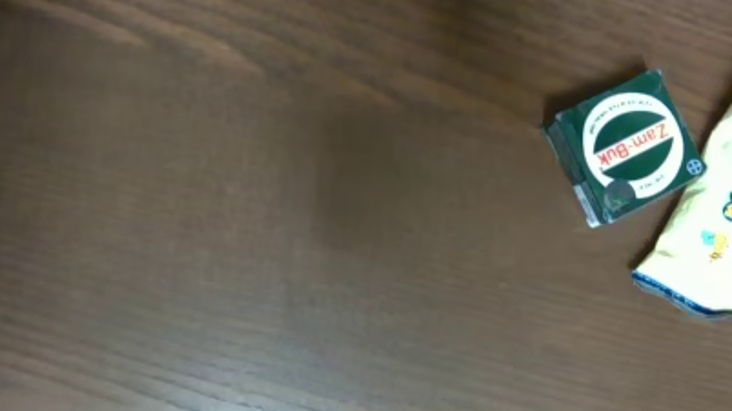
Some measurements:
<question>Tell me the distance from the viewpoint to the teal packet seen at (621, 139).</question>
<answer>~30.4 centimeters</answer>
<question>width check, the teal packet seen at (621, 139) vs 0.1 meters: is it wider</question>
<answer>No</answer>
